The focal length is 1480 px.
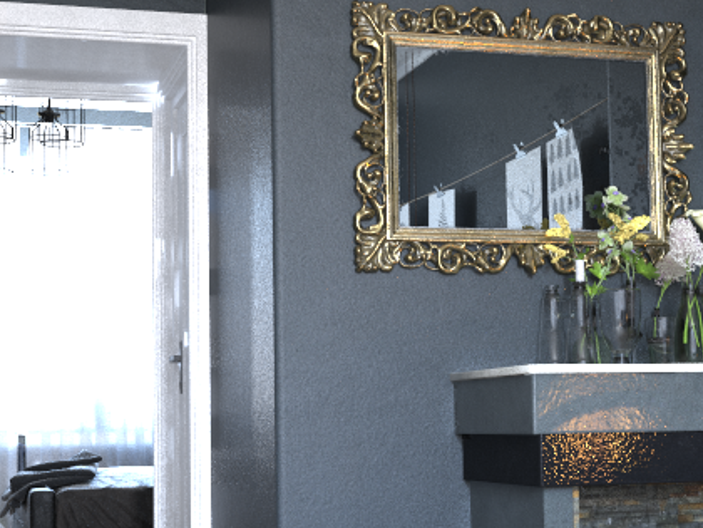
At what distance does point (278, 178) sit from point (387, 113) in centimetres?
36

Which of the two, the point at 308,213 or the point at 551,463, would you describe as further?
the point at 308,213

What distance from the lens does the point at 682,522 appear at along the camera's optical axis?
4.30 metres

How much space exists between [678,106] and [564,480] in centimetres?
136

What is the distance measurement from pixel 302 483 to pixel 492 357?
2.17ft

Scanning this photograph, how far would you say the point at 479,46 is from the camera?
14.2 ft

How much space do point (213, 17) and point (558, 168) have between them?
146 centimetres

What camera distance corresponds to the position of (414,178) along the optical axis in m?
4.23

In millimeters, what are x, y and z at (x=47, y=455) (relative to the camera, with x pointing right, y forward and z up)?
(-1913, 9412, -1206)

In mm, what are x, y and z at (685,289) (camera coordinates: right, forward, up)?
(933, 4110, -70)

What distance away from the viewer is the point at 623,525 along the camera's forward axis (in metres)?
4.26

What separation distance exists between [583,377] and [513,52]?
1.13m

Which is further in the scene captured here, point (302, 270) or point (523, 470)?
point (302, 270)

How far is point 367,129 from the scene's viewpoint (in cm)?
419

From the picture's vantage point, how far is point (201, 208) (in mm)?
5201

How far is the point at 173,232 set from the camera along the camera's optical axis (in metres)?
6.07

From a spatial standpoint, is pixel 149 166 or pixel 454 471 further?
pixel 149 166

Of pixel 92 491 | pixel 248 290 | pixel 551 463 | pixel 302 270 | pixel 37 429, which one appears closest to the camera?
pixel 551 463

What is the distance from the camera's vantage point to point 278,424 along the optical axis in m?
4.07

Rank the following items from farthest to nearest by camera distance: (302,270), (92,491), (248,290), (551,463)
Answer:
1. (92,491)
2. (248,290)
3. (302,270)
4. (551,463)

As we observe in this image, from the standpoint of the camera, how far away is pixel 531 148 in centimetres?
433

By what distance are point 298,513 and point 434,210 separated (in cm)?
94

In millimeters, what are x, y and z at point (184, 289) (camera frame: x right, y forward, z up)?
(-660, 5928, -101)
